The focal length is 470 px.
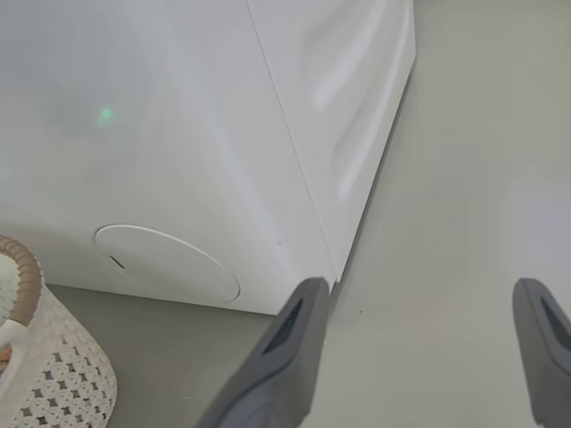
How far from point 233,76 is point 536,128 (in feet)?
1.271

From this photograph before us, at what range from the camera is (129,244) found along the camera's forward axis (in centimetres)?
35.3

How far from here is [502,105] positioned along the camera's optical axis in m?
0.509

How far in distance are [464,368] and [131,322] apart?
276mm

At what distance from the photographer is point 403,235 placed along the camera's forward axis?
421mm

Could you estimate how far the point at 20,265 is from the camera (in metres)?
0.321

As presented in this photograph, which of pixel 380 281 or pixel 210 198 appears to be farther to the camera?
pixel 380 281

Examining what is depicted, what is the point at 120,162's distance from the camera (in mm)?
275

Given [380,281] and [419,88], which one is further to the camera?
[419,88]

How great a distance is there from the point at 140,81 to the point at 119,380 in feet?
0.875

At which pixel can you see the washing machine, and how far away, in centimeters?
(83, 67), 22.5 centimeters

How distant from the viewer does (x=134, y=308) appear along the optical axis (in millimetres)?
443

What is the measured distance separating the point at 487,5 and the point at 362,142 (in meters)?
0.436

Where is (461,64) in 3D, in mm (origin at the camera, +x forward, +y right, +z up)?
(579, 224, 195)

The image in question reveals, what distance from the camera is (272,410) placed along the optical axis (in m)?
0.073

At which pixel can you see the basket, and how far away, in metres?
[55, 387], 0.321 metres

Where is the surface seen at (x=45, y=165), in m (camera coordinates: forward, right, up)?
(0.305, -0.133, 0.027)

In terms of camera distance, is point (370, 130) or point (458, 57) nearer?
point (370, 130)

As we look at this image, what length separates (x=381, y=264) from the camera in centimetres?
40.6
